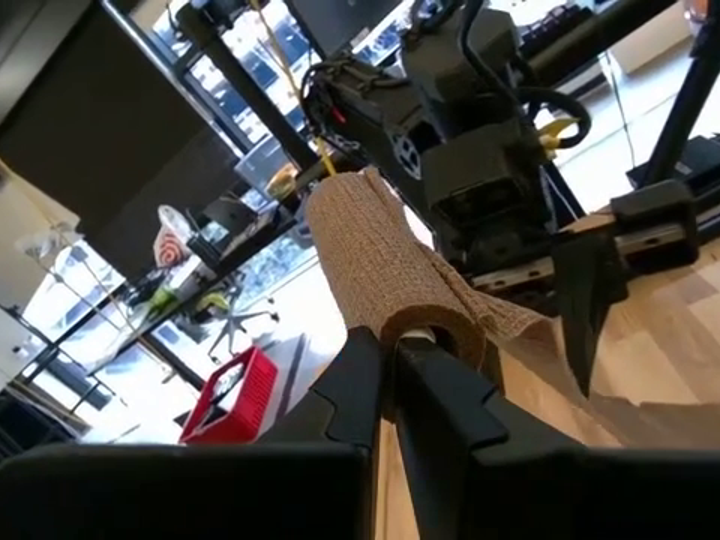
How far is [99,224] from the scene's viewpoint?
3622mm

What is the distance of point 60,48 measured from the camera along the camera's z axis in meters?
3.126

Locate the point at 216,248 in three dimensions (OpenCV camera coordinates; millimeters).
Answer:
(-703, -106, 2340)

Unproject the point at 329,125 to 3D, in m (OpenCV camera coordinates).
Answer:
(-0.037, -0.170, 0.570)

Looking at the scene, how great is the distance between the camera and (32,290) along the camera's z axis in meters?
3.903

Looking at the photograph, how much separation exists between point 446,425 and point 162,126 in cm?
370.0

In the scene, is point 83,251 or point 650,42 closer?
point 650,42

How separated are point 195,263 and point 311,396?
2568 mm

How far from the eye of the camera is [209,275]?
2.308 m

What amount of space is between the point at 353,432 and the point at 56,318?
187.46 inches

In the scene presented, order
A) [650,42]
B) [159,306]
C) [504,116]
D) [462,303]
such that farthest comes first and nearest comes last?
[650,42]
[159,306]
[504,116]
[462,303]

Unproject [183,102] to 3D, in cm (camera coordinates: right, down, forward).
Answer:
(-121.6, -115.1, 327.5)

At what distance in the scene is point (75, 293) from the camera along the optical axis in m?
3.878

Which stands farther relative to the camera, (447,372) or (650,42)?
(650,42)

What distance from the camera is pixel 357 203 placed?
145 millimetres

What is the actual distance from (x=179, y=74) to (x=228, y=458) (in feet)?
12.085

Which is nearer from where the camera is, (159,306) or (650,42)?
(159,306)

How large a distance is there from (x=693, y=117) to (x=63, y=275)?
4319mm

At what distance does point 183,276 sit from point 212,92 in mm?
1463

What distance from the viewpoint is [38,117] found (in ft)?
10.879

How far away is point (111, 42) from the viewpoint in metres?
3.119

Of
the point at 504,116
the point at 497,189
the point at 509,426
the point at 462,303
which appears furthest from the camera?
the point at 504,116

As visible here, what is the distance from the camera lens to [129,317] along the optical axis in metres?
2.718
